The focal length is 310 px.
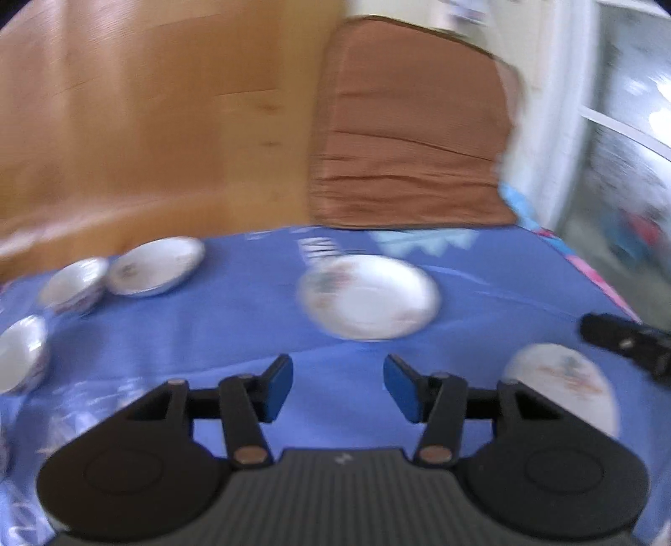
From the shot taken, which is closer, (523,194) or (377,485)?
(377,485)

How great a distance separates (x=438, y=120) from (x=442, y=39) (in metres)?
0.139

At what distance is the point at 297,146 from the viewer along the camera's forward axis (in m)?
0.422

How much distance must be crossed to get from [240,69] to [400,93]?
229 mm

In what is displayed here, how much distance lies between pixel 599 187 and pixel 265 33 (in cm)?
63.5

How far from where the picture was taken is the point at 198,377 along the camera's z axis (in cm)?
21.7

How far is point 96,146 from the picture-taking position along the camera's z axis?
0.310 meters

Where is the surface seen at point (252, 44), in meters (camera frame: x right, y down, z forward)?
(-0.118, -0.319, 0.306)

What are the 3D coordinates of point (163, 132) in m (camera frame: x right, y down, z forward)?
(-0.248, -0.216, 0.342)

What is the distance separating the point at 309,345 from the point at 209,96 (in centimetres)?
35.0

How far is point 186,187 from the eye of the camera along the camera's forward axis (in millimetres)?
402

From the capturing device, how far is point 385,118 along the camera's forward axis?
0.409 metres

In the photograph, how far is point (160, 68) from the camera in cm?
28.3

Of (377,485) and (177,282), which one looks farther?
(177,282)

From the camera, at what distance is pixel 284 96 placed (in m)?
0.369

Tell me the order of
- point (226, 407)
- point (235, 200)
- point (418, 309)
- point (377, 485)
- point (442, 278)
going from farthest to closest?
1. point (235, 200)
2. point (442, 278)
3. point (418, 309)
4. point (226, 407)
5. point (377, 485)

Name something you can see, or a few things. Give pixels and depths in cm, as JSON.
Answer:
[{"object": "wooden board", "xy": [146, 117], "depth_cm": 31.9}, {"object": "brown cushion", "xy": [402, 139], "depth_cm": 43.8}, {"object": "small plate", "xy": [154, 269], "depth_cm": 32.8}, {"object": "floral plate", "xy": [562, 384], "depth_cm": 20.0}, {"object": "blue tablecloth", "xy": [235, 318], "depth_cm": 27.2}]

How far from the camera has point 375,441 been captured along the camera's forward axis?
0.187m
